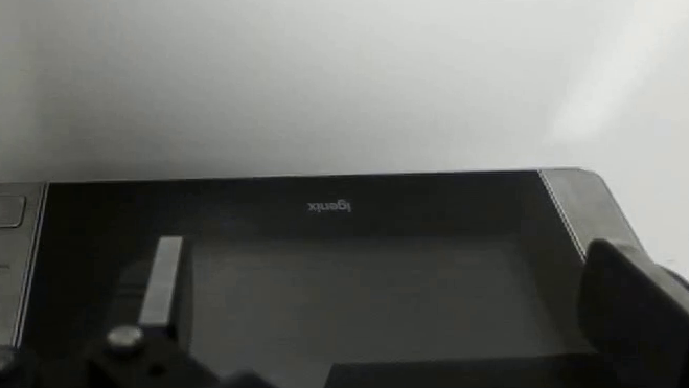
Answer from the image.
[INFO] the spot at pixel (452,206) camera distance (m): 0.460
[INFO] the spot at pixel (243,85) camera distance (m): 0.423
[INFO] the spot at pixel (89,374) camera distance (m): 0.110
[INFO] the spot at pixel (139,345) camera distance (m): 0.110
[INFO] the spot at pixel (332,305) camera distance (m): 0.400
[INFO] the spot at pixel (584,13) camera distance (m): 0.430
